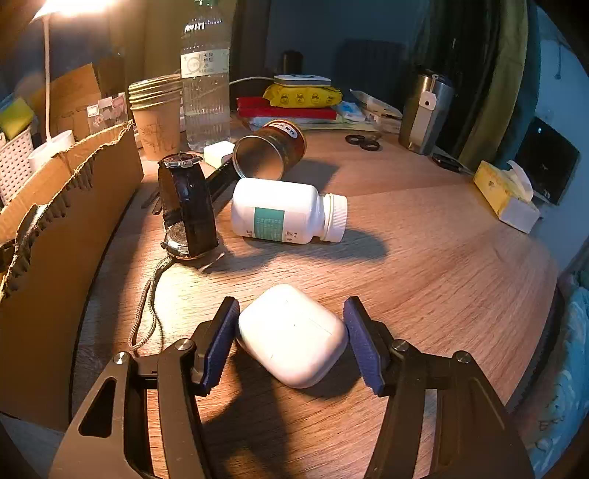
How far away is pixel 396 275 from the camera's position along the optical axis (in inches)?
6.12

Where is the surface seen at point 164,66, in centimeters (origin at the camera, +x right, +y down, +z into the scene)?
(-23.6, -32.6, 28.1)

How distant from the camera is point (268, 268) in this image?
0.151 metres

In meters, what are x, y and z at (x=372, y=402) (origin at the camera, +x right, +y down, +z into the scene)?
(0.043, 0.086, 0.092)

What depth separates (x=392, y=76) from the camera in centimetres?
48.2

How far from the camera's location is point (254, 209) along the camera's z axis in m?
0.141

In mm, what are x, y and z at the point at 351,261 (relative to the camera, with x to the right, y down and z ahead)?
(45, 15, 162)

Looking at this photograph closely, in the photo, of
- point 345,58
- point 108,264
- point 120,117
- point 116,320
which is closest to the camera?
point 116,320

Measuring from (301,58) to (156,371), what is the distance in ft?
1.945

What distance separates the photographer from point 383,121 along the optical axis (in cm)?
40.0

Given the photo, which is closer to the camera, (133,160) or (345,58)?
(133,160)

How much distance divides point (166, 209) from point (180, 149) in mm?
174

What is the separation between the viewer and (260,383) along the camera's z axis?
0.323ft

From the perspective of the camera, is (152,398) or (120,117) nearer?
(152,398)

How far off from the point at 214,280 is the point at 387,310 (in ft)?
0.377

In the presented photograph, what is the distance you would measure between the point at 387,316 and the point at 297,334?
0.070 metres

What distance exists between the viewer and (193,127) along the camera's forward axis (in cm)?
25.2

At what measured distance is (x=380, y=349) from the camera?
0.071m

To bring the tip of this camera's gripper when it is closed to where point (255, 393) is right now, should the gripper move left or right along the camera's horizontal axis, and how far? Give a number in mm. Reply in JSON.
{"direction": "left", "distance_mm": 19}

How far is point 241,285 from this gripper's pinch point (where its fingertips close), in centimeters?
3.5

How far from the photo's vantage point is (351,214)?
203 millimetres

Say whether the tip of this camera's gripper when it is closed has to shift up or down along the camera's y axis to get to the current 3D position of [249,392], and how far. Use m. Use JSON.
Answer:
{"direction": "down", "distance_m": 0.039}

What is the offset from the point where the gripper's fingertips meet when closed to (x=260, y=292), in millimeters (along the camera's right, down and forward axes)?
(-20, -5, 9)

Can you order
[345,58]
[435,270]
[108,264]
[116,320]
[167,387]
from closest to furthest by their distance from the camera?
[167,387], [116,320], [108,264], [435,270], [345,58]

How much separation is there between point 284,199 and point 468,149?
102.8cm

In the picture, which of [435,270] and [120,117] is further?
[120,117]

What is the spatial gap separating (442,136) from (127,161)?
3.643 feet
